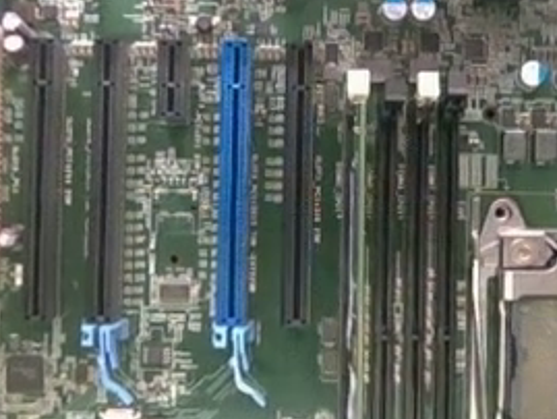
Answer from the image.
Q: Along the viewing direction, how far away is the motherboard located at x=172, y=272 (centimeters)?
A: 26.9
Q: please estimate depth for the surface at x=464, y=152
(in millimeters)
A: 265
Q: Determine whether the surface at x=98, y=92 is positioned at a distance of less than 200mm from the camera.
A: nope
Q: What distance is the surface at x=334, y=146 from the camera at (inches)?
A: 10.5
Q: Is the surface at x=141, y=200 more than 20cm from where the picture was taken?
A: yep
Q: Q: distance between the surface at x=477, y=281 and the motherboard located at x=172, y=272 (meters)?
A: 0.097
